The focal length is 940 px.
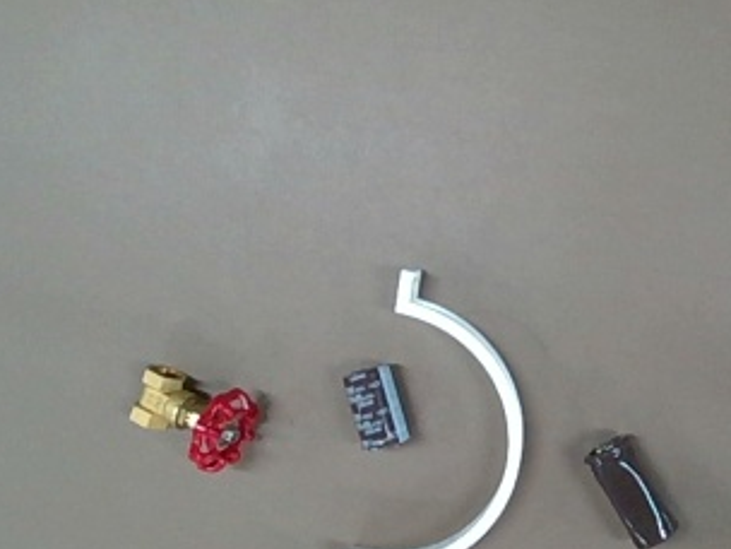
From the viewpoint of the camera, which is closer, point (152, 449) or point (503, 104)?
point (503, 104)

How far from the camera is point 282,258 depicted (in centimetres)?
58.4

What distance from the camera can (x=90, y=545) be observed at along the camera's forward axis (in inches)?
24.28

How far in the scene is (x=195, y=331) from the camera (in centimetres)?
59.8

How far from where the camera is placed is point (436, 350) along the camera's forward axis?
563 millimetres

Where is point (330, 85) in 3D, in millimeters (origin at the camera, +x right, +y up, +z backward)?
(-20, 114, -575)

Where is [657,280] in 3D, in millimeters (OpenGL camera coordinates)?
(172, -3, -532)

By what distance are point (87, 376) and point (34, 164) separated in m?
0.137

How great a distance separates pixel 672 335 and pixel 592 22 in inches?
7.47

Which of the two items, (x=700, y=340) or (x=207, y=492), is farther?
(x=207, y=492)

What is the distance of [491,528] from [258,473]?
149 millimetres

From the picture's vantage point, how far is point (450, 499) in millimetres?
563

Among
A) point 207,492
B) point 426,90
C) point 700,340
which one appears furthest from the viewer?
point 207,492

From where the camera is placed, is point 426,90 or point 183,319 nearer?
point 426,90

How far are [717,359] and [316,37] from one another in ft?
1.011

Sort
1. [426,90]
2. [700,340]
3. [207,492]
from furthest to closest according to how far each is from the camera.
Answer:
1. [207,492]
2. [426,90]
3. [700,340]

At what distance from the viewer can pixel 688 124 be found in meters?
0.526

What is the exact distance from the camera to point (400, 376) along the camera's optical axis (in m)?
0.569

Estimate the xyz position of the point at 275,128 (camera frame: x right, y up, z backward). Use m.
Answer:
(-0.053, 0.088, -0.583)

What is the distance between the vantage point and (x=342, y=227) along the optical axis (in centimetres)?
57.5

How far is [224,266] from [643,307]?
0.256 m

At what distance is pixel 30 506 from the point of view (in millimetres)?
625

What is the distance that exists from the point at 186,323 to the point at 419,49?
0.221m
